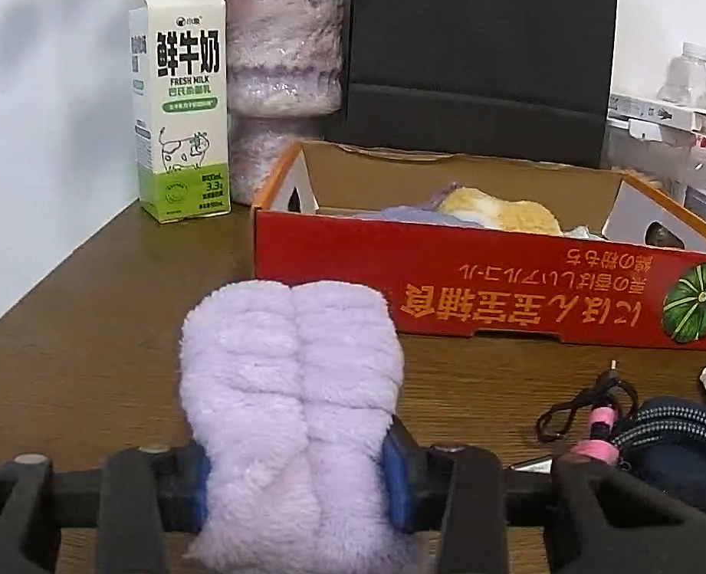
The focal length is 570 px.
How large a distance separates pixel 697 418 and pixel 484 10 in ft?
1.340

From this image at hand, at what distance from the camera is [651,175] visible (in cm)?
53.8

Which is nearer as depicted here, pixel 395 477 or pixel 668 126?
pixel 395 477

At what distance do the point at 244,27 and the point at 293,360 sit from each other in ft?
1.406

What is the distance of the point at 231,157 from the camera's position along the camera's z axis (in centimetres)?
55.2

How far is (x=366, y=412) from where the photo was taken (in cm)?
13.3

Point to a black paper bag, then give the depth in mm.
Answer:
(484, 18), 478 mm

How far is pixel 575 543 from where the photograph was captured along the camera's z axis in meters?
0.073

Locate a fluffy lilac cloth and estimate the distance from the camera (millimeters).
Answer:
[296,385], 131 millimeters

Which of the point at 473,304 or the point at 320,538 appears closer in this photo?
the point at 320,538

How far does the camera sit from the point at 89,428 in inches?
9.43

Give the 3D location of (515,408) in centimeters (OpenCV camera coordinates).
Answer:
(8.4, 6.2, 28.1)

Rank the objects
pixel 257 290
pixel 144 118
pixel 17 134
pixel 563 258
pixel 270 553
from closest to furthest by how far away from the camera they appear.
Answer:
pixel 270 553, pixel 257 290, pixel 563 258, pixel 144 118, pixel 17 134

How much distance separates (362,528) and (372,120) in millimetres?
453

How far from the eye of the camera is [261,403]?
0.124 metres

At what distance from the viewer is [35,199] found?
0.671 metres

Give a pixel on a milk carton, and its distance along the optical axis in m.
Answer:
(181, 94), 0.461 m

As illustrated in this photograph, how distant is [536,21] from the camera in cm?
47.3

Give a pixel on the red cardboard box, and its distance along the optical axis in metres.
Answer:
[499,278], 0.322 metres

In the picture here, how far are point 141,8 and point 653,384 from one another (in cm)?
48.3

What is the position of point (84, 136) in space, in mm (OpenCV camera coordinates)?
(-330, -188, 637)
